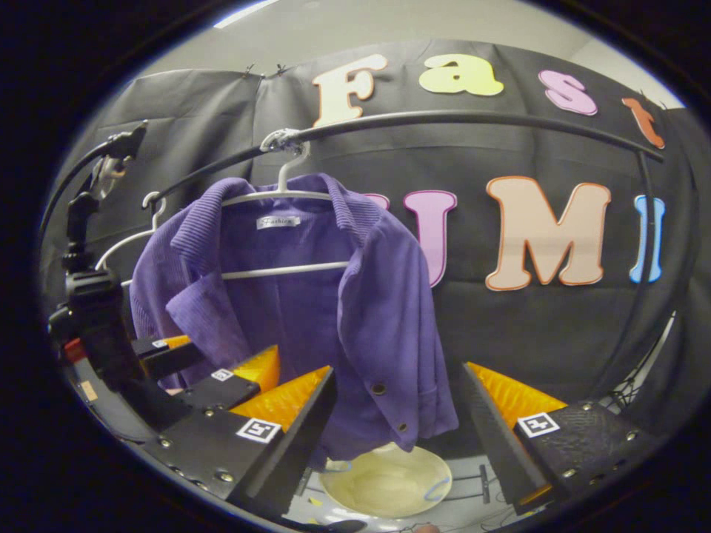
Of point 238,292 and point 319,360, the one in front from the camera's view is point 238,292.
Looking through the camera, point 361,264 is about 25.6 centimetres away.
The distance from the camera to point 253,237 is 26.7 centimetres.
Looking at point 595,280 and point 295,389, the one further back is point 595,280.
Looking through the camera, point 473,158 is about 45.3 centimetres away.
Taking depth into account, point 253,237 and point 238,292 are 7.6 centimetres apart.
